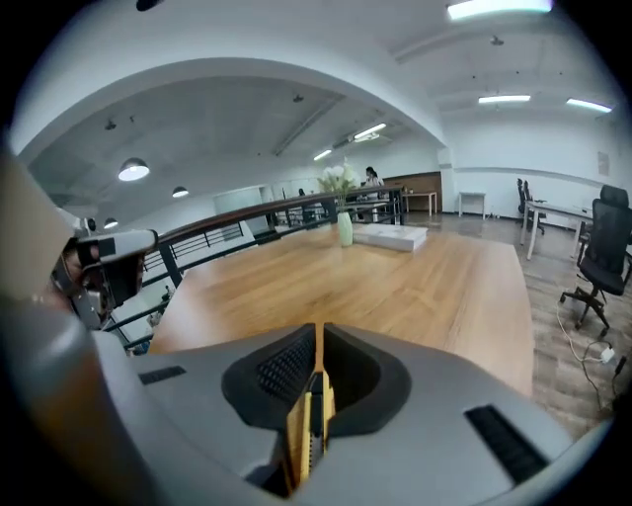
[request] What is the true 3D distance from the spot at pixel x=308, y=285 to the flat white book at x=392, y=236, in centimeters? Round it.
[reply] About 33 cm.
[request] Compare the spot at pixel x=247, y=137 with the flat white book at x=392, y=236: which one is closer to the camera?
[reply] Pretty sure it's the flat white book at x=392, y=236.
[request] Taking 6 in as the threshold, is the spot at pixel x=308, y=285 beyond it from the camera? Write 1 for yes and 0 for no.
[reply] 1
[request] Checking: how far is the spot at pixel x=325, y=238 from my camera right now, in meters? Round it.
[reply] I'd estimate 0.75 m.
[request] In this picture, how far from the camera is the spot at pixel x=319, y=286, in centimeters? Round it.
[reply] Roughly 36 cm.
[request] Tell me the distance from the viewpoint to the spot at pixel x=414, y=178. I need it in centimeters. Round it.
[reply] Roughly 485 cm.
